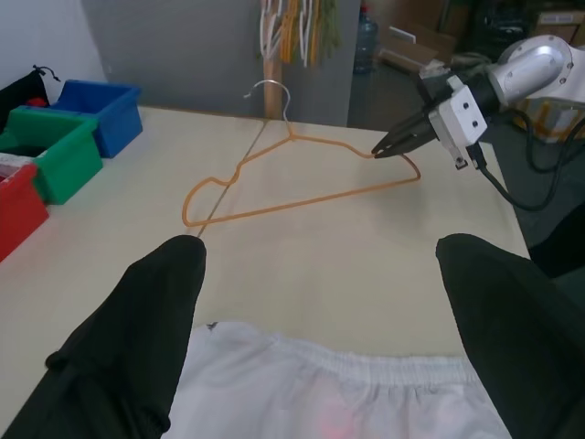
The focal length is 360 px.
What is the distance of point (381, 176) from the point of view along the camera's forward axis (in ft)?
1.68

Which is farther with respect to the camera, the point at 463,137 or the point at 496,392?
the point at 463,137

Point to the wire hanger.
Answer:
(302, 179)

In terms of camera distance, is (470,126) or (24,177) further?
(24,177)

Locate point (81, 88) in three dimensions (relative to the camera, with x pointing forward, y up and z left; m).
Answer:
(0.638, 0.240, 0.372)

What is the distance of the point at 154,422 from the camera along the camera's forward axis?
71mm

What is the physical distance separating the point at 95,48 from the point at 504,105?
78.6cm

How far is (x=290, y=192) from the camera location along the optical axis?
1.623 ft

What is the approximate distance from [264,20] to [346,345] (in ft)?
1.38

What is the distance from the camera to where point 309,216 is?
45.5cm

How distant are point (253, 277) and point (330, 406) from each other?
15.4 centimetres

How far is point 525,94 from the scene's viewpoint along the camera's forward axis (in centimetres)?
35.0

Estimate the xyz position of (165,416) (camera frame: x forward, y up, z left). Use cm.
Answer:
(7.4, -4.0, 2.6)

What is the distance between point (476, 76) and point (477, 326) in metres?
0.34

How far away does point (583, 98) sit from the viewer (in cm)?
34.8

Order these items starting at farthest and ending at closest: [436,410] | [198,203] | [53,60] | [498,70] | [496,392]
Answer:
[53,60] → [198,203] → [498,70] → [436,410] → [496,392]

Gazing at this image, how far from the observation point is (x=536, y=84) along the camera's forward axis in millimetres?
346

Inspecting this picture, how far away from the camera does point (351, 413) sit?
268 millimetres
